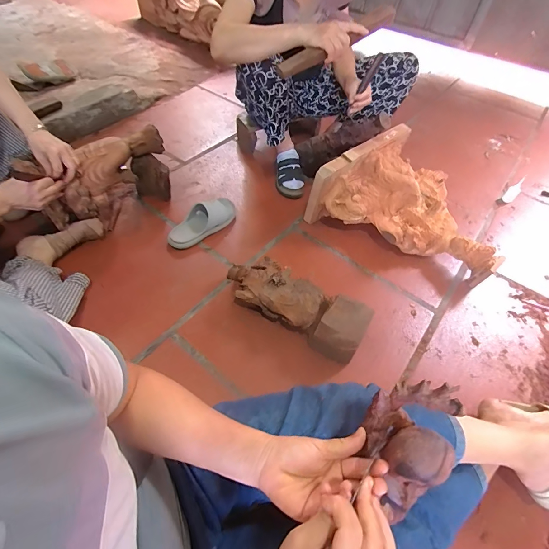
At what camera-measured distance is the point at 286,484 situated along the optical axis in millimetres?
328

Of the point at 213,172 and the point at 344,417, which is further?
the point at 213,172

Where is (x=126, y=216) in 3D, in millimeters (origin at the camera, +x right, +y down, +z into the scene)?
(-467, -182, 988)

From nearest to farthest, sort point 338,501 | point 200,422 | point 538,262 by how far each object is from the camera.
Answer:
point 338,501, point 200,422, point 538,262

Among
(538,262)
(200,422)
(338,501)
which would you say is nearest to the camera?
(338,501)

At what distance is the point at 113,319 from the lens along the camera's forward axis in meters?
0.788

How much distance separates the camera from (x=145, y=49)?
5.847 ft

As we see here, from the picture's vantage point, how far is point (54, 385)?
8.16 inches

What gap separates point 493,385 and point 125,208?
45.06 inches

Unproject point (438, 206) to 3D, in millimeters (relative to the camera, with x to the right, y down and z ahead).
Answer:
(490, -202, 933)

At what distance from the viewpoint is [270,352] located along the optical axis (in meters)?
0.750

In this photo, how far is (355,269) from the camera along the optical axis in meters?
0.926

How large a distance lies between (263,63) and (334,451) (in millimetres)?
877

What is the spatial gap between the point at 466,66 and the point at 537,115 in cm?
49.2

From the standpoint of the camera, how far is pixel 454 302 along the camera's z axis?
894 mm

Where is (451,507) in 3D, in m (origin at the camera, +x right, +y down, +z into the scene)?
(0.280, 0.368, 0.493)

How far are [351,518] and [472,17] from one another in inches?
97.50

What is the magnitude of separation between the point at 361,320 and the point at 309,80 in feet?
2.954

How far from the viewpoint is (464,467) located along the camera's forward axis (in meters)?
0.535

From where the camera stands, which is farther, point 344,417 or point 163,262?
point 163,262

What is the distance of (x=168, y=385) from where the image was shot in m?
0.389

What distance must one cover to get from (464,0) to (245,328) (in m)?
2.235
